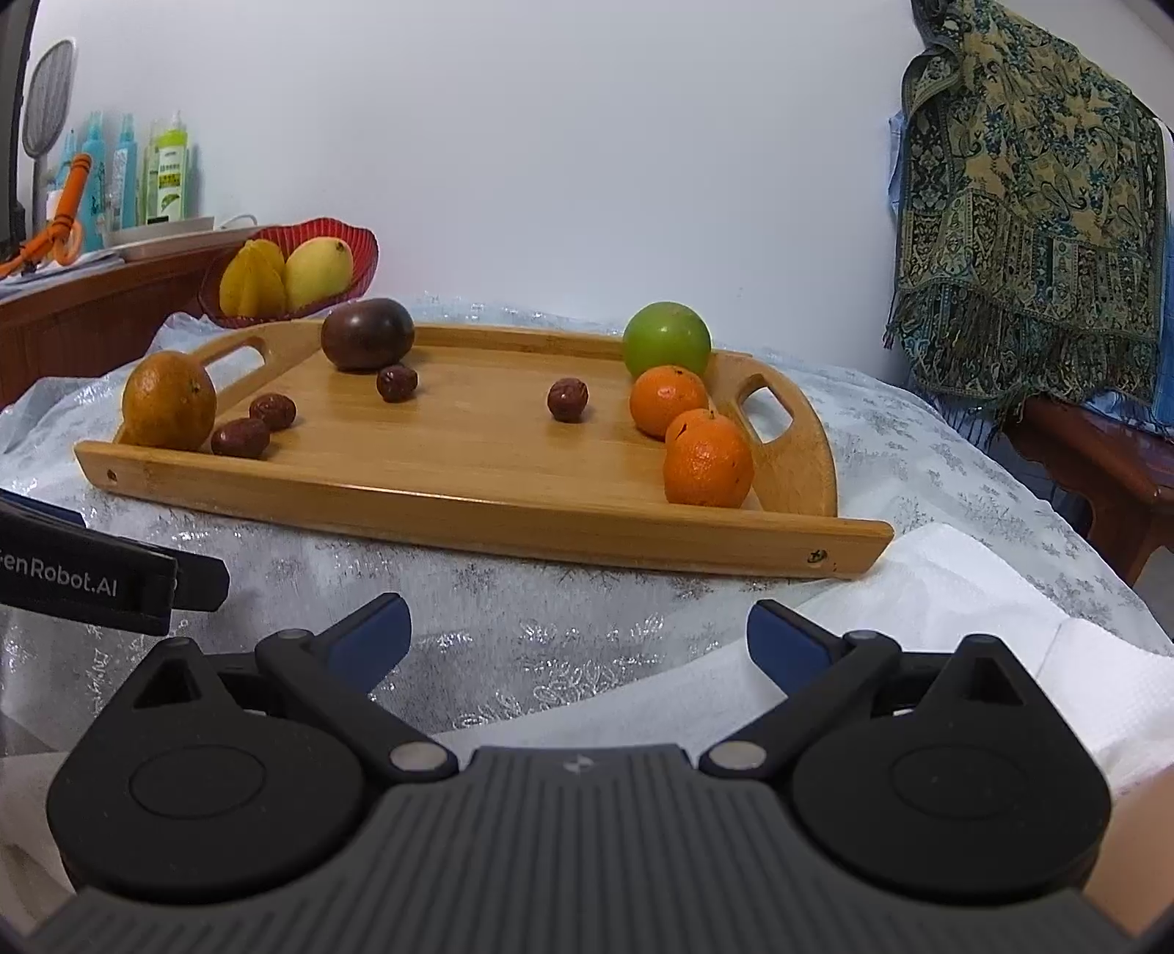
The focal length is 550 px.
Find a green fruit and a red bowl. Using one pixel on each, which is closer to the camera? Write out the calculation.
Green fruit: pixel (666, 332), depth: about 32.6 cm
Red bowl: pixel (210, 299), depth: about 48.4 cm
Compare the depths: 32.6 < 48.4
Closer to the camera: green fruit
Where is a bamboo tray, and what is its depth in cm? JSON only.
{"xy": [467, 465], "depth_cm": 24.5}
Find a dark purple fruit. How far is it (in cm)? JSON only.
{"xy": [373, 332], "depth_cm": 33.0}
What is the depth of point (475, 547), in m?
0.198
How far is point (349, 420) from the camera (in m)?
0.278
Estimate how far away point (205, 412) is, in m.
0.217
